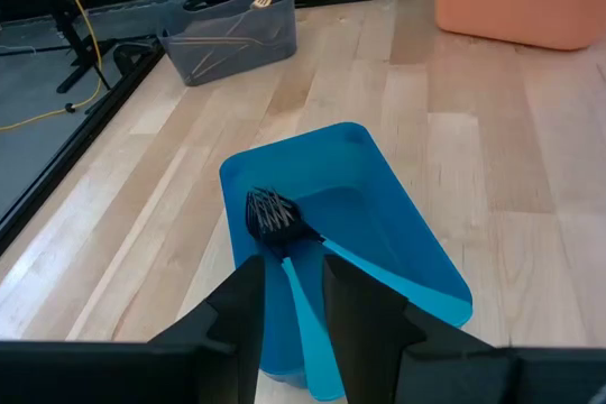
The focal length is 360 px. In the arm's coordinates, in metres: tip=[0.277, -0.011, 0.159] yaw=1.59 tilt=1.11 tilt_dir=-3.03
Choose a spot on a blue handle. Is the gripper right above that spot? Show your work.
Blue handle: pixel (326, 386)
Where the gripper would land: (319, 383)
Gap right in the picture ≈ 0.004 m
Gap up in the picture ≈ -0.001 m
Picture right, in the arm's axes = (cos(yaw), sin(yaw)) = (cos(1.59), sin(1.59)) = (-0.019, 1.000)
Picture up, in the arm's axes = (-sin(yaw), cos(yaw)) = (-1.000, -0.019)
Move = gap right · picture right + gap up · picture up = 0.004 · (-0.019, 1.000) + (-0.001) · (-1.000, -0.019) = (0.001, 0.004) m
Target = tip + move = (0.277, -0.011) + (0.001, 0.004) = (0.278, -0.007) m
Length of the move = √(0.001² + 0.004²) = 0.004 m
Lined up (within 0.02 m)? 0.004 < 0.02, so yes
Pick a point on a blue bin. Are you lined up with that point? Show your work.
Blue bin: pixel (326, 167)
Where the gripper would land: (319, 383)
Gap right in the picture ≈ 0.027 m
Gap up in the picture ≈ 0.193 m
Picture right, in the arm's axes = (cos(yaw), sin(yaw)) = (cos(1.59), sin(1.59)) = (-0.019, 1.000)
Picture up, in the arm's axes = (-sin(yaw), cos(yaw)) = (-1.000, -0.019)
Move = gap right · picture right + gap up · picture up = 0.027 · (-0.019, 1.000) + 0.193 · (-1.000, -0.019) = (-0.194, 0.023) m
Target = tip + move = (0.277, -0.011) + (-0.194, 0.023) = (0.083, 0.012) m
Length of the move = √((-0.194)² + 0.023²) = 0.195 m
Lined up (within 0.02 m)? 0.195 ≥ 0.02, so no
